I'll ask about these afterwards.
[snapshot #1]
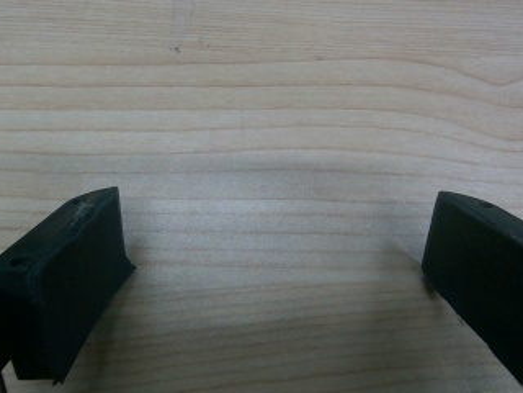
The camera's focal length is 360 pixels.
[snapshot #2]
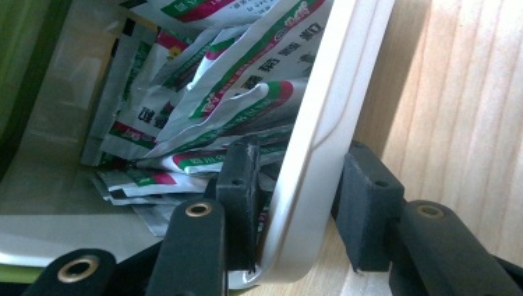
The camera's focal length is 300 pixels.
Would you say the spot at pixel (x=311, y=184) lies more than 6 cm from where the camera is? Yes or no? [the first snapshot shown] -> Yes
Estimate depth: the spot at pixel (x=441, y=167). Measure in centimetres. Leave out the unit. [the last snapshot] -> 10.7
